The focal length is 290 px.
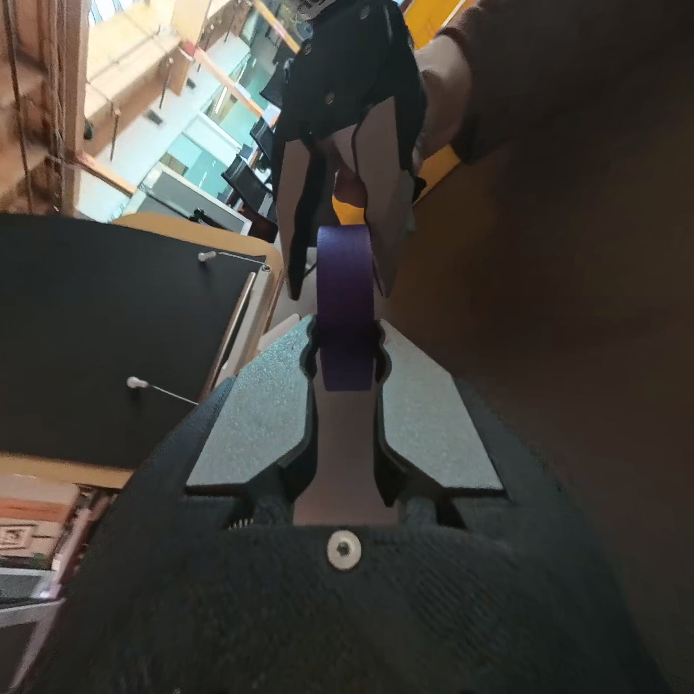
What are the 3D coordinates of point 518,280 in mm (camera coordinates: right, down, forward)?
(117, -46, 199)

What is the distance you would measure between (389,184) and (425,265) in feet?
0.46

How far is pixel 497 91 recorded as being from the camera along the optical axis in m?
0.22

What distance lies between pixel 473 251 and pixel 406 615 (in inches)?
9.91

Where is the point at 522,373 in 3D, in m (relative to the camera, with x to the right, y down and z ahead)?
(0.103, 0.016, 0.170)

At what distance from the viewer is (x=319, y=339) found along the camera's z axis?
5.08 inches

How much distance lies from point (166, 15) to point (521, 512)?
26.691 ft

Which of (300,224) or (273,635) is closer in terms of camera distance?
(273,635)

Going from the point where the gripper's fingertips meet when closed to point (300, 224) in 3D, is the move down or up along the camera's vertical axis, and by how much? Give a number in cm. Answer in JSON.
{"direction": "up", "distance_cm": 6.7}

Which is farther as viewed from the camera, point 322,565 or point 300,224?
point 300,224

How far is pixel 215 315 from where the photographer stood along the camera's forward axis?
0.35 metres

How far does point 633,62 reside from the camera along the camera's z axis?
0.674ft

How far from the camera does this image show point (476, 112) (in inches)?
8.91

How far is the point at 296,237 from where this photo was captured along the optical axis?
0.19 m

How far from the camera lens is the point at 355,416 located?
0.864ft

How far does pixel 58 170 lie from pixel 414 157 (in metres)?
7.17

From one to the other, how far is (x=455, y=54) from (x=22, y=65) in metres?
6.07

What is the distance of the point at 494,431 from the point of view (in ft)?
0.25

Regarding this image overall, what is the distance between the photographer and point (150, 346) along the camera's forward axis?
0.31 meters

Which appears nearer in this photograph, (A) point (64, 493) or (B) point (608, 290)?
(B) point (608, 290)

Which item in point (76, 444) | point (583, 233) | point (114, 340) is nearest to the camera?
point (583, 233)

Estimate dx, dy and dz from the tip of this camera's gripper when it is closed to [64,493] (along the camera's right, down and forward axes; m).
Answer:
(-3.035, 1.596, 2.981)

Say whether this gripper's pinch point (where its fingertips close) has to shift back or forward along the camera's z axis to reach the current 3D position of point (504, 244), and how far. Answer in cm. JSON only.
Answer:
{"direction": "forward", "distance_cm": 6.8}

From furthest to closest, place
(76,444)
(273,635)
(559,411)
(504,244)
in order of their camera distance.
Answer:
(76,444)
(504,244)
(559,411)
(273,635)

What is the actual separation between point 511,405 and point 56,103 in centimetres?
645.9

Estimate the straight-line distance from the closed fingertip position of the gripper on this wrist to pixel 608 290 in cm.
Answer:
14.1

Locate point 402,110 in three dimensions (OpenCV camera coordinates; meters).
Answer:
(0.028, -0.120, 0.148)
